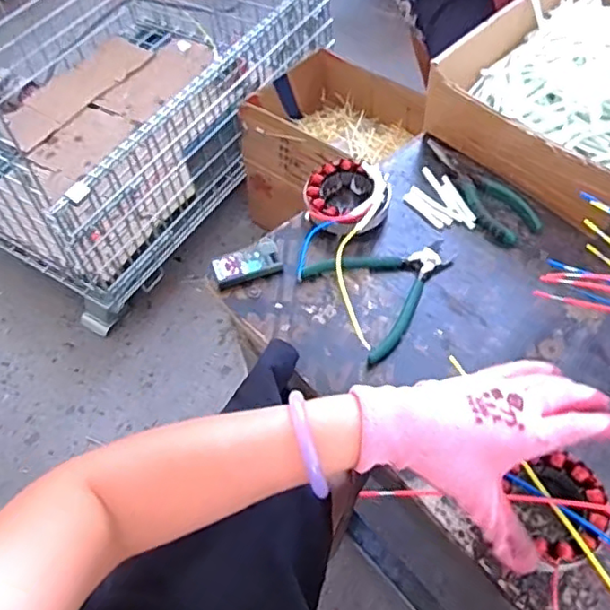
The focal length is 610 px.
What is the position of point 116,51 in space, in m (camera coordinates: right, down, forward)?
(-0.480, -0.645, 1.543)

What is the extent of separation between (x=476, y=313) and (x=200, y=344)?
0.766 m

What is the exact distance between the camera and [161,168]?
3.643 ft

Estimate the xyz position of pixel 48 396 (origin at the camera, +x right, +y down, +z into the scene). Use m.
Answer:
(-0.507, 0.180, 1.202)

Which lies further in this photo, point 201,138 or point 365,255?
point 201,138

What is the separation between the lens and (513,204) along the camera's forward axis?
2.103ft

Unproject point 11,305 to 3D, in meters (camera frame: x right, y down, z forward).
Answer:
(-0.632, 0.001, 1.306)

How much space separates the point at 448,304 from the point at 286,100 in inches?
32.16

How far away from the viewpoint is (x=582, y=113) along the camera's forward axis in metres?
0.660

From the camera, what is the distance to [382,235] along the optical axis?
634mm

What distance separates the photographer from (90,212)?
3.321 ft

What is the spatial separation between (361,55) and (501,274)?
1.437 m

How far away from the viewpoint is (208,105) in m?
1.140

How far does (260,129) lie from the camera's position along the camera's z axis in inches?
46.12

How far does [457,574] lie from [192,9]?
1498 mm

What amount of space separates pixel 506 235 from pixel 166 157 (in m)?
0.704

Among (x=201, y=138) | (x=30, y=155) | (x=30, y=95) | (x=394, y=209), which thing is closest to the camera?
(x=394, y=209)

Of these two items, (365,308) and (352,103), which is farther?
(352,103)

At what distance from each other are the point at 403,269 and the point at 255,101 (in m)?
0.718

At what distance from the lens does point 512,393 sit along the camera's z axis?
0.400 m

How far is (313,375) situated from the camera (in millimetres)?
546

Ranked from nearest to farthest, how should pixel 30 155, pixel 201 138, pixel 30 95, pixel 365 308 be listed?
1. pixel 365 308
2. pixel 201 138
3. pixel 30 155
4. pixel 30 95

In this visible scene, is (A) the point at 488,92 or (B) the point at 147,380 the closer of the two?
(A) the point at 488,92
